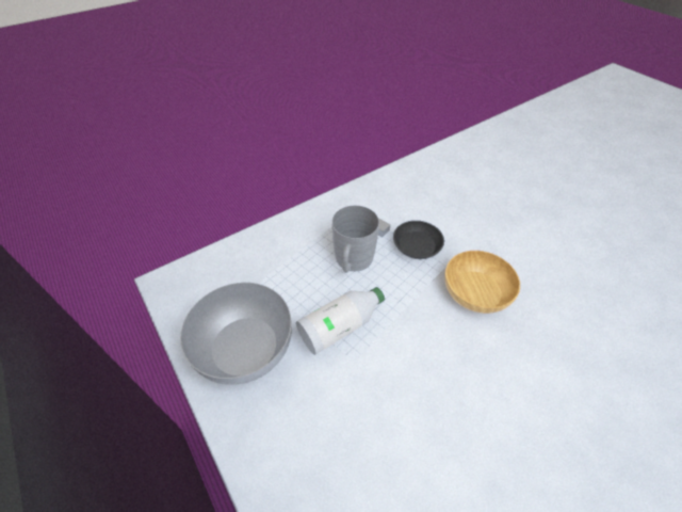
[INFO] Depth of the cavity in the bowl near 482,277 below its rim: 4 centimetres
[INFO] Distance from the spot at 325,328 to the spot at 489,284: 34 centimetres
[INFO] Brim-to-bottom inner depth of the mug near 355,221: 10 centimetres
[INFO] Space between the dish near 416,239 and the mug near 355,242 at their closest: 4 centimetres
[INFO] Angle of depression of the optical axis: 49 degrees
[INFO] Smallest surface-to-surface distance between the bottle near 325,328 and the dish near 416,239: 11 centimetres
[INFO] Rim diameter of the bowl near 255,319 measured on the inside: 17 centimetres
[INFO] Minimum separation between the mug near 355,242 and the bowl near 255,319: 13 centimetres
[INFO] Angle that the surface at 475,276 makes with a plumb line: 88 degrees
